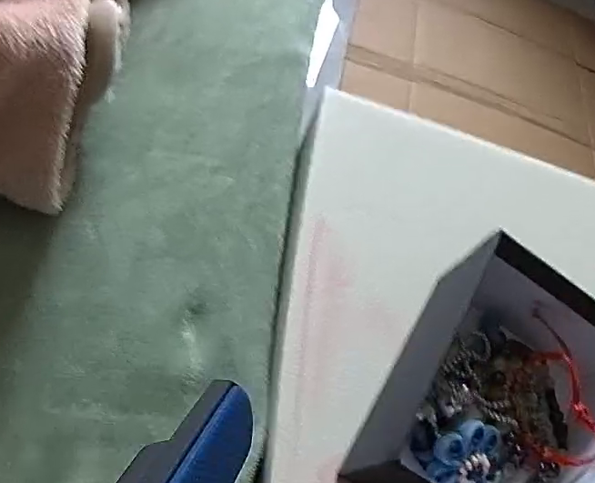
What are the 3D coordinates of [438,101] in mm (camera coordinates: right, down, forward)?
(249, -256, 972)

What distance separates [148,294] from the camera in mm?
240

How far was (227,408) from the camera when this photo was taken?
0.108 m

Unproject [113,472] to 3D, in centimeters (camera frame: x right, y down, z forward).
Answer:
(-7.8, 9.0, 20.2)

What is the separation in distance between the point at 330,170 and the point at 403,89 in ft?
2.399

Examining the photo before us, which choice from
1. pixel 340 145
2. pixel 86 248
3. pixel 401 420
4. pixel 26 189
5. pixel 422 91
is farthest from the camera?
pixel 422 91

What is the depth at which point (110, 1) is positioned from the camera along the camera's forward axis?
0.795 ft

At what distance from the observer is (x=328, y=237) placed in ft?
0.901

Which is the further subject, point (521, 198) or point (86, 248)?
point (521, 198)

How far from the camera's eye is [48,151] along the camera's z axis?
0.708 feet

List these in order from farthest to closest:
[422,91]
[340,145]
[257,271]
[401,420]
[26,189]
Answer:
1. [422,91]
2. [340,145]
3. [257,271]
4. [26,189]
5. [401,420]

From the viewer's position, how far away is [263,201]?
0.277 metres

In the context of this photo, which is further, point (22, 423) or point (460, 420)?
point (460, 420)

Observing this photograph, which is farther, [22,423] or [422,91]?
[422,91]

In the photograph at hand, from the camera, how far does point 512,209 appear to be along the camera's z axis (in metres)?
0.316

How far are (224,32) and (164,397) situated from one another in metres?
0.209

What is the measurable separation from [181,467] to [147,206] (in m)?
0.183

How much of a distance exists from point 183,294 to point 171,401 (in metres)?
0.047

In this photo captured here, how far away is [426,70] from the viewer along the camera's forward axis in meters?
1.002

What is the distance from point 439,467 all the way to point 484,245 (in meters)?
0.099

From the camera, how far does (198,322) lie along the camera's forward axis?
9.52 inches

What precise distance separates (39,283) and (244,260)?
9.6 centimetres

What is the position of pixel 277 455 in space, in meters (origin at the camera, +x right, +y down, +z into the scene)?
(-0.011, 0.088, 0.222)
